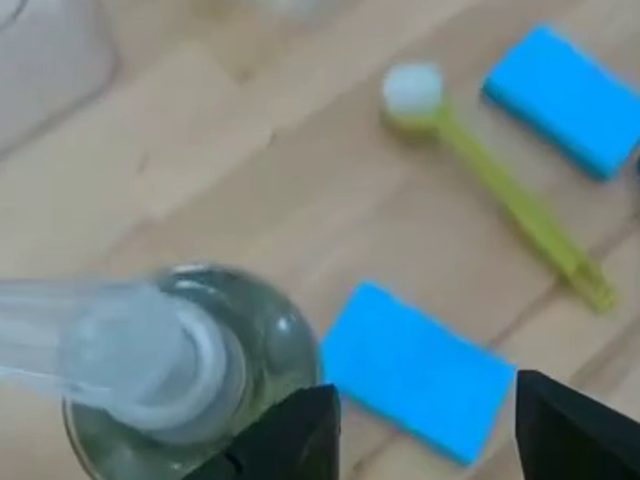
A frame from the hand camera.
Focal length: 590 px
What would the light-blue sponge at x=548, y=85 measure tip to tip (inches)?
I make the light-blue sponge at x=548, y=85 about 4.1 inches.

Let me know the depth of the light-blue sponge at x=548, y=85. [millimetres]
Somewhere near 384 millimetres.

